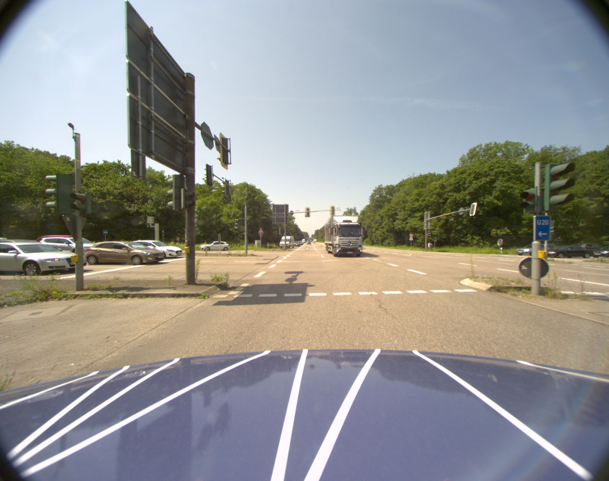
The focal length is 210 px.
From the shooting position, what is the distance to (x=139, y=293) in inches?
252

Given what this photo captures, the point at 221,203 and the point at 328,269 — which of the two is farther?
the point at 221,203

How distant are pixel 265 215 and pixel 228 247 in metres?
23.9

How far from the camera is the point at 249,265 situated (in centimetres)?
1399

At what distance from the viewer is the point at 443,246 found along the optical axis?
44.9m

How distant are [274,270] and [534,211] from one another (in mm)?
10170

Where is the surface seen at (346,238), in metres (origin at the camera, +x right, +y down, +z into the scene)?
(3.62, -0.38, 18.85)

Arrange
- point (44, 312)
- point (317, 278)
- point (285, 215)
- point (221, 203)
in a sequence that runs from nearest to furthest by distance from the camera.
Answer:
point (44, 312), point (317, 278), point (285, 215), point (221, 203)

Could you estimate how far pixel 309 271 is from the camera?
37.4 ft

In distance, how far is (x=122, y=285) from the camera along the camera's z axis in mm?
7383

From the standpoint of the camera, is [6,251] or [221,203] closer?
[6,251]

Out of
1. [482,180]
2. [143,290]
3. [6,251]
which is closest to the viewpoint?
[143,290]

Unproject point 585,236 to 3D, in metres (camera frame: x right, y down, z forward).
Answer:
(46.14, -1.07, 35.30)

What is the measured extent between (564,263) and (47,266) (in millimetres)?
31850

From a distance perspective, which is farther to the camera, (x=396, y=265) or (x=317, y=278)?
(x=396, y=265)

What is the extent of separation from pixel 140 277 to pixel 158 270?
7.54 feet

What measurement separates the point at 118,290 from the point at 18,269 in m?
7.11

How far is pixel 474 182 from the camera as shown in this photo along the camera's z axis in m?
36.7

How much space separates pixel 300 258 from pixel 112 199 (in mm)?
34653

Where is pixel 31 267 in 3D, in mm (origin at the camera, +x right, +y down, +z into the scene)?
(-11934, 1078, 9321)

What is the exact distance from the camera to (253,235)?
4777cm

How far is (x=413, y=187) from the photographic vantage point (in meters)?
52.2

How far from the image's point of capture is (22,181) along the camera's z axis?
30.5 meters
